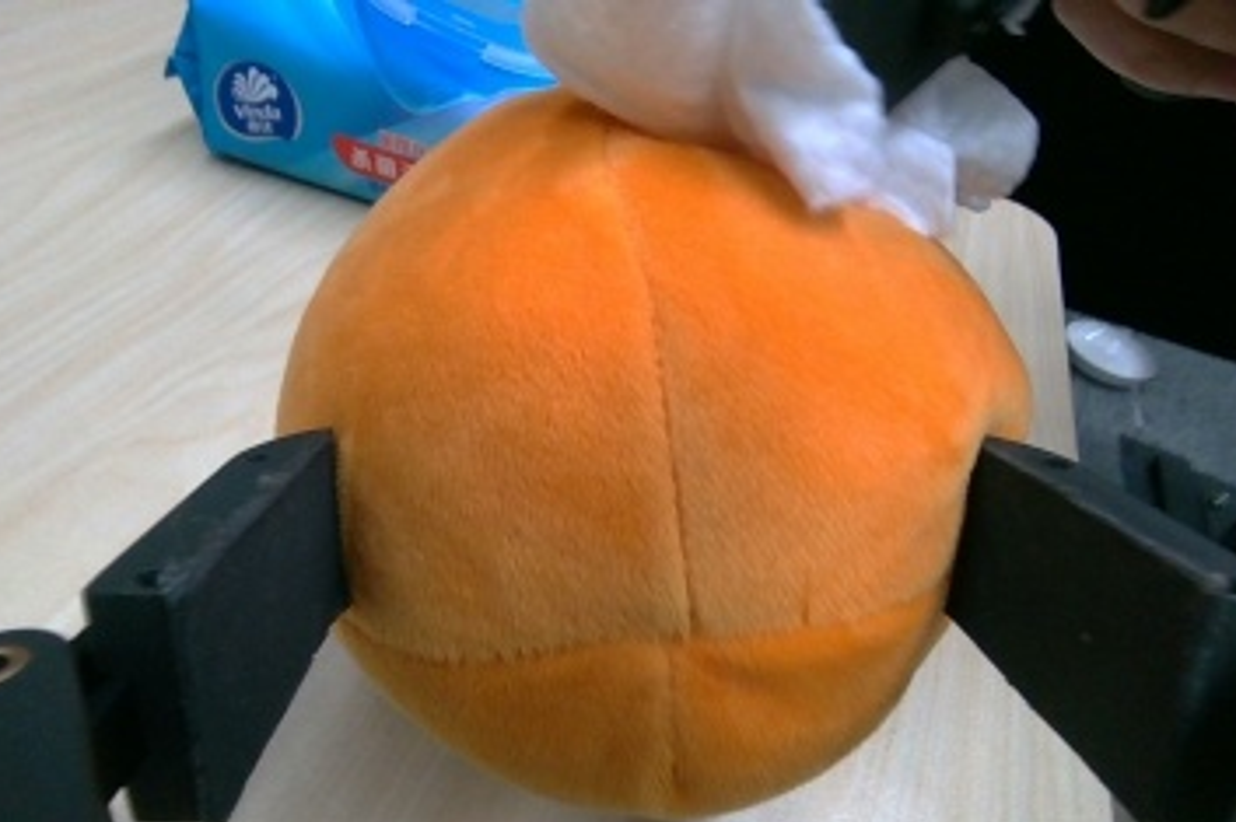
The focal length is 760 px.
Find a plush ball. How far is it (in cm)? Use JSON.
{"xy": [663, 383], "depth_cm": 7.3}
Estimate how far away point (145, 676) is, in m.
0.060
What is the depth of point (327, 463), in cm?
8.4
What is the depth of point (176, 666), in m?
0.060
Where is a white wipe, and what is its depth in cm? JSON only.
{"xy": [730, 75], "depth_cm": 9.0}
